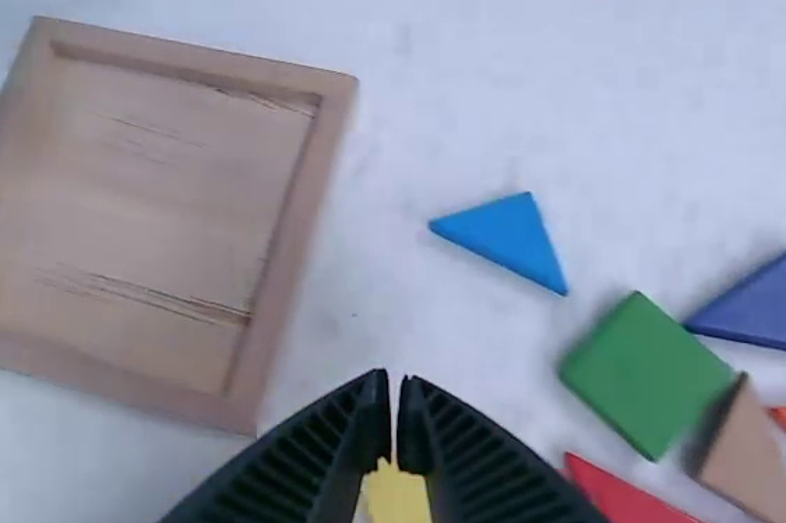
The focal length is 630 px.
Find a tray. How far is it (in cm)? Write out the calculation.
Location: (148, 221)
Edge pixels: (87, 393), (188, 44)
Size in the image = √((188 - 87)² + (393 - 44)²) = 363 px
Actual size ≈ 12.1 cm
Depth = focal length × actual size / size in the image = 630 × 12.1 / 363 = 21.0 cm
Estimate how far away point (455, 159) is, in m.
0.209
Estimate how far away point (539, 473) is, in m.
0.096
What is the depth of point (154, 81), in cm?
22.1
